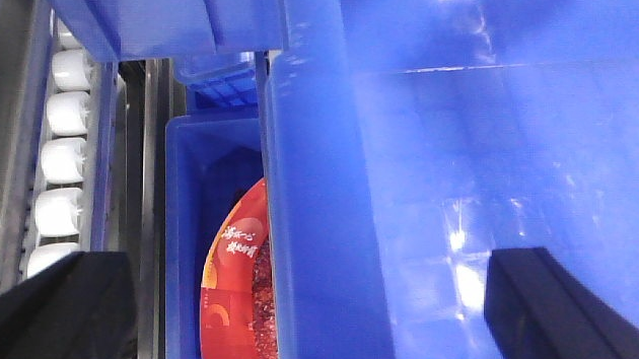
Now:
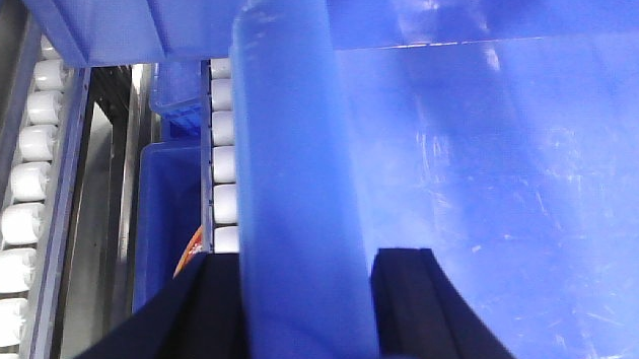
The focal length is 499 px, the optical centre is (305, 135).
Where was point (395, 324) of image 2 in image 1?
on the gripper
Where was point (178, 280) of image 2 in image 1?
on the gripper
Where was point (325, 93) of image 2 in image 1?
moved
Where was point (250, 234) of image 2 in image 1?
moved
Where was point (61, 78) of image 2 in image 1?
[84, 70]
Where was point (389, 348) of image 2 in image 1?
on the gripper
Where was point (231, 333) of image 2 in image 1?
on the gripper
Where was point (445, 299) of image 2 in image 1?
on the gripper
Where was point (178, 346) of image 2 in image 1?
on the gripper
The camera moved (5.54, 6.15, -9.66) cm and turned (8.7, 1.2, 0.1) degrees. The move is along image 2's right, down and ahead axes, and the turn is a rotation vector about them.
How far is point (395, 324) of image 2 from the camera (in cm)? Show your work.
Match in image 1: it moves with the camera, so can't triangulate
Estimated depth ≈ 8.2 cm
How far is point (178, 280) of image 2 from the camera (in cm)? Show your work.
Match in image 1: it moves with the camera, so can't triangulate
Estimated depth ≈ 9.5 cm
